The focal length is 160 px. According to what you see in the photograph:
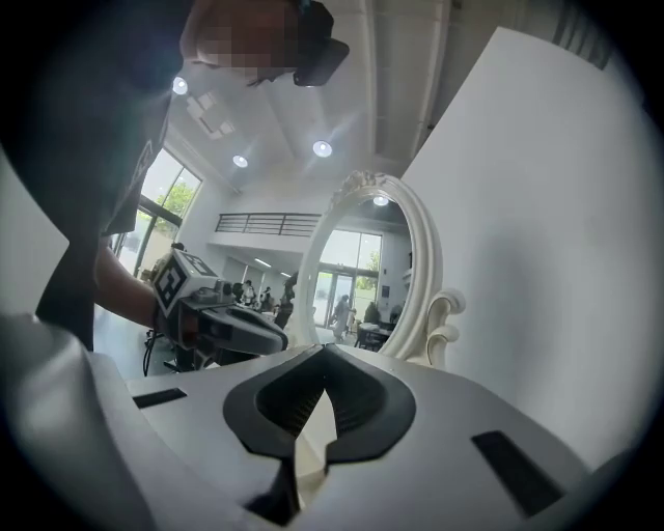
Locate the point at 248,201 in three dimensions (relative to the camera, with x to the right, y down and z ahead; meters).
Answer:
(-2.769, -2.105, 4.676)

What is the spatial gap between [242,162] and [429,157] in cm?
504.4

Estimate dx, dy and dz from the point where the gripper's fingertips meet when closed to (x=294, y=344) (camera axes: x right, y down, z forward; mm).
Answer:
(-141, 267, 469)

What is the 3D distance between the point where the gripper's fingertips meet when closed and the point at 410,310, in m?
0.224

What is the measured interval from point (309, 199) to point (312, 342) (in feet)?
15.137

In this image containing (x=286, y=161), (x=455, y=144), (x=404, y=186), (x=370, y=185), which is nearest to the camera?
(x=404, y=186)

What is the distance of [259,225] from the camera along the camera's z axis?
438.1cm

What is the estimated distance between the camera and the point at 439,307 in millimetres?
229

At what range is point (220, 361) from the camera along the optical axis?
16.9 cm

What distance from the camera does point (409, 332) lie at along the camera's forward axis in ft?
0.835

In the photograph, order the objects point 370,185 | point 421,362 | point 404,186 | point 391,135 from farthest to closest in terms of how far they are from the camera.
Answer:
point 391,135, point 370,185, point 404,186, point 421,362

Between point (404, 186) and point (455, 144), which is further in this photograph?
point (455, 144)

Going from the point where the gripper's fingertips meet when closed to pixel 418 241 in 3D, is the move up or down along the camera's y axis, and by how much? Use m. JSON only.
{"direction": "up", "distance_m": 0.101}

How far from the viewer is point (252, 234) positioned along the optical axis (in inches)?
169.87

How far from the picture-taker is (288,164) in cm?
418.9

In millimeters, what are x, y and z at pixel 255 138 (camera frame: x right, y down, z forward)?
(-2037, -3407, 3302)

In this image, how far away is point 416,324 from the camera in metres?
0.248

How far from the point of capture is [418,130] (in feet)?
10.036

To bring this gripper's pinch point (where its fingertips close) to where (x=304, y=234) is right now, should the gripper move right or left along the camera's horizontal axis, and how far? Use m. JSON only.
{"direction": "left", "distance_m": 0.729}

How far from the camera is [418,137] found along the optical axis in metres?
3.240

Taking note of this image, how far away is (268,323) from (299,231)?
4.251 metres

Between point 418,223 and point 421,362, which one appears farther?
point 418,223

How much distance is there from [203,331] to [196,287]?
56mm

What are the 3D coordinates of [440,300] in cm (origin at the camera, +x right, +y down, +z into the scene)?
(18.3, 6.0, 22.9)

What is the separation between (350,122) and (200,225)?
5112 mm

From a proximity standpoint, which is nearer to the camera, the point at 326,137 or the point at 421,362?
the point at 421,362

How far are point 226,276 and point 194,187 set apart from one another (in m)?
3.074
